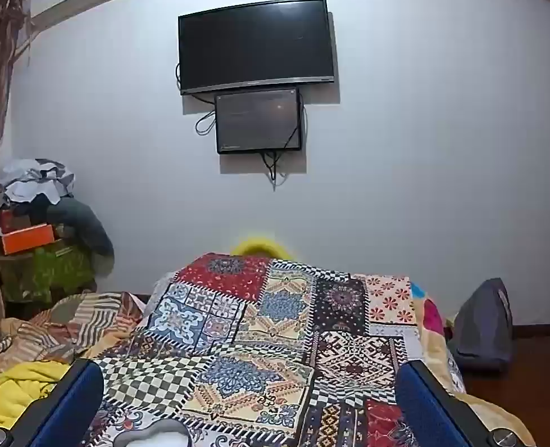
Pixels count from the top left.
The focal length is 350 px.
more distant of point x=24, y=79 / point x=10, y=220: point x=24, y=79
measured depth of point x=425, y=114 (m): 1.5
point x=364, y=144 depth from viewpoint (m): 1.6
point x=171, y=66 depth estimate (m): 1.6
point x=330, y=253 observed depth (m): 1.7
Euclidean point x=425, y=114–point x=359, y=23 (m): 0.5
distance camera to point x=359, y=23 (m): 1.4
